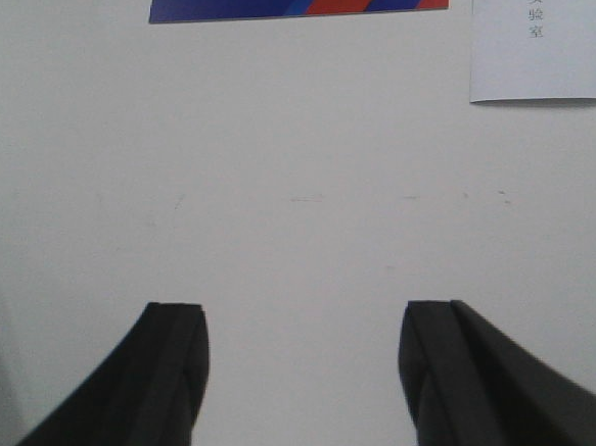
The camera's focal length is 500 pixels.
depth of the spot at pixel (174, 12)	934 mm
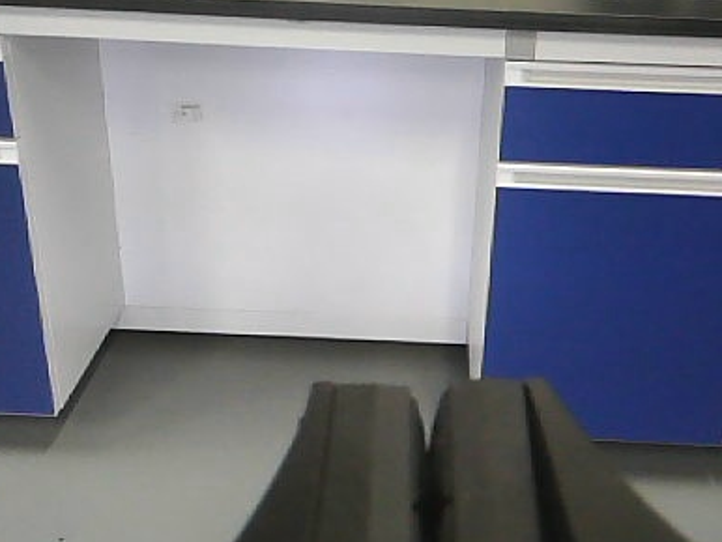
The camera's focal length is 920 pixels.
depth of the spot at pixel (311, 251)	1748 mm
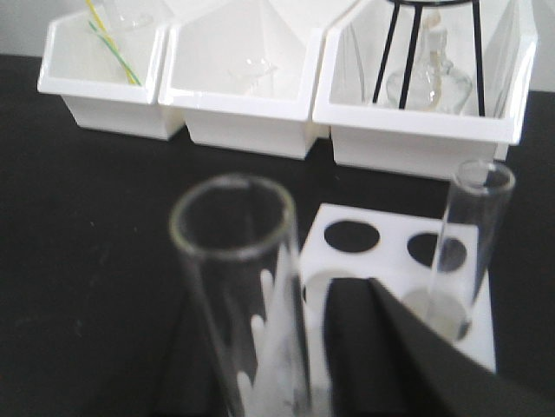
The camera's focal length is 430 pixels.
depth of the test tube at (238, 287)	75 mm
